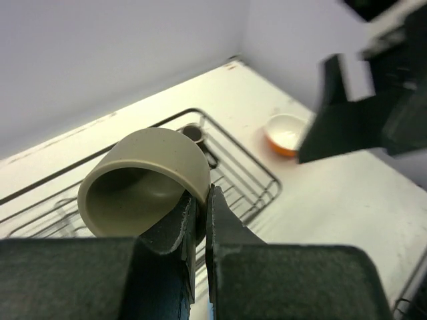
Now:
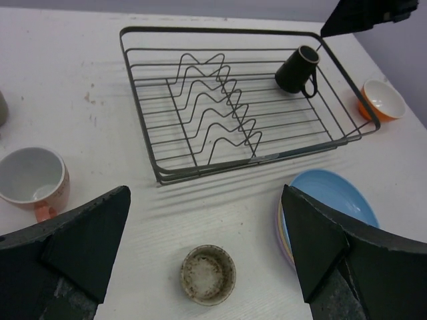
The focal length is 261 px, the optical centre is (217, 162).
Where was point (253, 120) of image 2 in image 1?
hidden
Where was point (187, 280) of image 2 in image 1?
out of view
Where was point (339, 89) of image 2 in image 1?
[247, 135]
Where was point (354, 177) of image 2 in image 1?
[288, 230]
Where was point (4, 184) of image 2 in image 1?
out of view
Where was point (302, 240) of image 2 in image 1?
on the gripper
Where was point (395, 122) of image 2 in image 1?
hidden
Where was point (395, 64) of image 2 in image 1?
[294, 82]
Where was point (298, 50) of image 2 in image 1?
[178, 136]
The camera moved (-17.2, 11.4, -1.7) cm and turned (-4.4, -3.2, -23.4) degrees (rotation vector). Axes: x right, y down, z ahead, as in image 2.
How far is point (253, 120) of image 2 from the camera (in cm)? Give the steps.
Match in image 1: hidden, so can't triangulate
Estimated depth ≈ 51.8 cm
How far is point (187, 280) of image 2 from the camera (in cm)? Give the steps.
Match in image 1: out of view, so can't triangulate
Estimated depth ≈ 34.3 cm
